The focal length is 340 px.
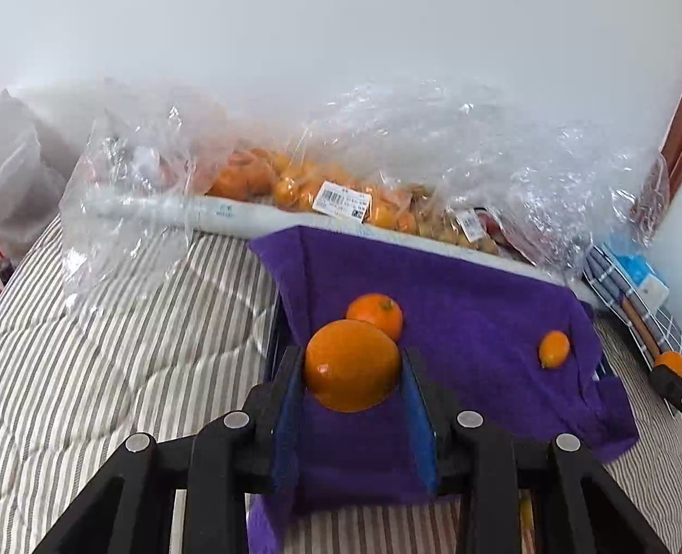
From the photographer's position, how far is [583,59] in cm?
32.1

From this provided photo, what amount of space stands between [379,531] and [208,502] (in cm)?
15.7

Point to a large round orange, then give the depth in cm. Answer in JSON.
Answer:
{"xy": [352, 364], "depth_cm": 10.4}

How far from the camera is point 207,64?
0.326 meters

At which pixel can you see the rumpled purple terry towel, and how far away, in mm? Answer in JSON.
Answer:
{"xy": [465, 307], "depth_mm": 306}

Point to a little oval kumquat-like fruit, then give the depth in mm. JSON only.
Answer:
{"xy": [553, 349], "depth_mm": 266}

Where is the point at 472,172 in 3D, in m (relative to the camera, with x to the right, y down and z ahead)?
(0.162, -0.128, 0.376)

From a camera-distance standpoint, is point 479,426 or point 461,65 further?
point 461,65

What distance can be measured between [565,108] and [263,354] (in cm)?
52.8

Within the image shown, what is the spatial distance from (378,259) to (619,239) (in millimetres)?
305

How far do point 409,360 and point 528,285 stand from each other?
28.4 centimetres

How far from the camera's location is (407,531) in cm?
15.7

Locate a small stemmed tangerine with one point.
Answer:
(374,315)

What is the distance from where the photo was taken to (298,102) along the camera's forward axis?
1.194ft

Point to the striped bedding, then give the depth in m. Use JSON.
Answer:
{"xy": [85, 383], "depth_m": 0.169}

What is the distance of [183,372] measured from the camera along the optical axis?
20.3cm

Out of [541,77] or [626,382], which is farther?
[541,77]

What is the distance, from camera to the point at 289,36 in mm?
315

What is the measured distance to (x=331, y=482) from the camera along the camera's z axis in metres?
0.143

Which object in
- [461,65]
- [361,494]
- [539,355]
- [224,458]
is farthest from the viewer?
[461,65]

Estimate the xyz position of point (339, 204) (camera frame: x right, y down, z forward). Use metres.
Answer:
(-0.001, -0.079, 0.357)

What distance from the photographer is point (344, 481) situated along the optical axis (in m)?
0.145
